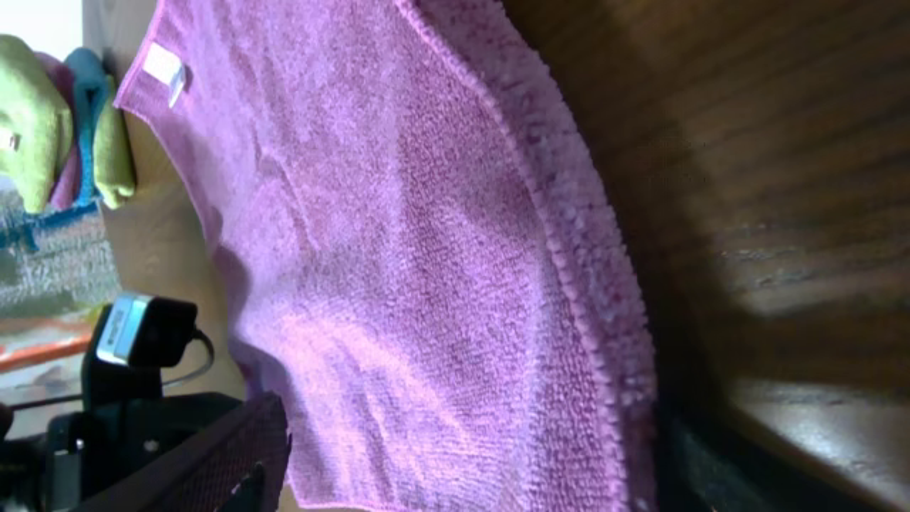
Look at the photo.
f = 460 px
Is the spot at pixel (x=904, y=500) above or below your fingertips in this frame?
Below.
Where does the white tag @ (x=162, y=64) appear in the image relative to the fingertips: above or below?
Above.
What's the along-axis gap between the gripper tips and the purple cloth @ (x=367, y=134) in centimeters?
Roughly 8.1 centimeters.
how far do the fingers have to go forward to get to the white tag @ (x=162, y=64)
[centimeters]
About 23.3 centimeters.
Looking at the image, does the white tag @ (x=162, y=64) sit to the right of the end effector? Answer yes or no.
no
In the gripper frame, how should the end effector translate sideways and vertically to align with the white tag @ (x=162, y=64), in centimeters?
Left: 18.0 centimeters, then up: 6.0 centimeters.
